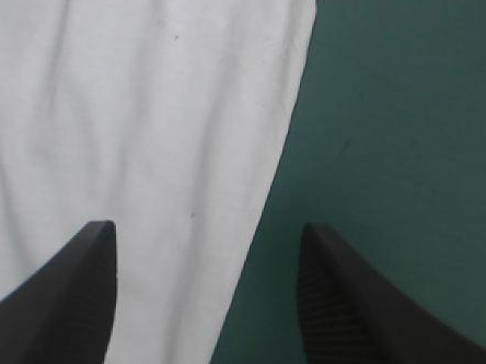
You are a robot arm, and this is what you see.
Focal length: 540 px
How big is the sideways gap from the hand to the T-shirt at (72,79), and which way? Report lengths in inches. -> 3.3 inches to the left.
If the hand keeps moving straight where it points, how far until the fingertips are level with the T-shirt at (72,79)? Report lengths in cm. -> About 22.4 centimetres.
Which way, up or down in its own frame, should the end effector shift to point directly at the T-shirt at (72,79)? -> Down.
